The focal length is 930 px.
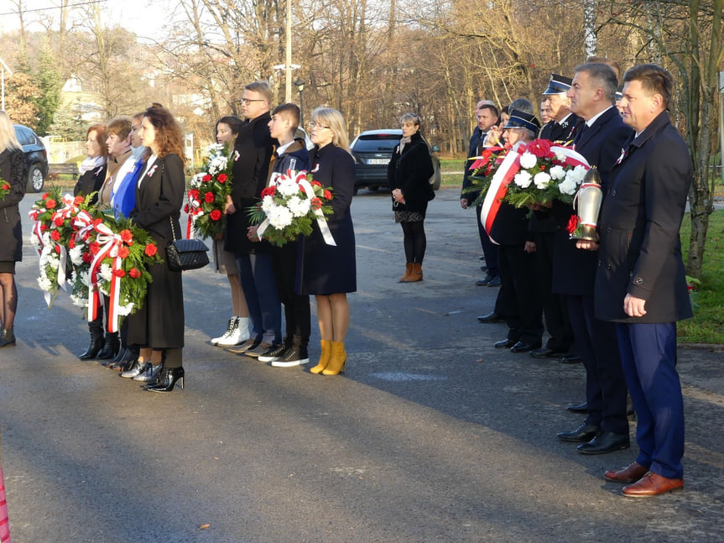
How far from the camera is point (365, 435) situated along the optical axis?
5.76 meters

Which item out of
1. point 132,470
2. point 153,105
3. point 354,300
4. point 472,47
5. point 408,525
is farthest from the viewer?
point 472,47

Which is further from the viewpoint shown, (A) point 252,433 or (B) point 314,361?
(B) point 314,361

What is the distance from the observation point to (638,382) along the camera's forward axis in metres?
4.90

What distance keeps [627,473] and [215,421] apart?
8.86 feet

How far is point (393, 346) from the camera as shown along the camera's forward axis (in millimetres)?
8305

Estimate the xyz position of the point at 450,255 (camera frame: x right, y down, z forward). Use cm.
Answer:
(133, -24, 1404)

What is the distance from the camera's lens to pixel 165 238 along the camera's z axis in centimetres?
704

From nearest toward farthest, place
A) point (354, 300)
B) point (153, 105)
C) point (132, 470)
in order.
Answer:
point (132, 470)
point (153, 105)
point (354, 300)

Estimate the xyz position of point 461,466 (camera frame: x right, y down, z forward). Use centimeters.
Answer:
(55, 108, 516)

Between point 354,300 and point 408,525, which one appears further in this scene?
point 354,300

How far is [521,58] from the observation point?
960 inches

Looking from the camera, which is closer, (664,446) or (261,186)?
(664,446)

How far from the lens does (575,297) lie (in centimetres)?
555

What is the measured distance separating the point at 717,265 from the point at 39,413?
8448 millimetres

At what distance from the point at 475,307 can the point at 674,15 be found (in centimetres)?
421

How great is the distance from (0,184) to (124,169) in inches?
70.7

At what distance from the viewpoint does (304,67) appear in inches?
1646

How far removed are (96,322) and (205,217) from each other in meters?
1.33

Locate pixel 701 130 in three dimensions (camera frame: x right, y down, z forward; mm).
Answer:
(3577, -1484, 9766)

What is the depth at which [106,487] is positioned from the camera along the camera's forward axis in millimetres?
4953

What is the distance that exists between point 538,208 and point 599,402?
4.19ft

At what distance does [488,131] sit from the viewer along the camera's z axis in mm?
10383
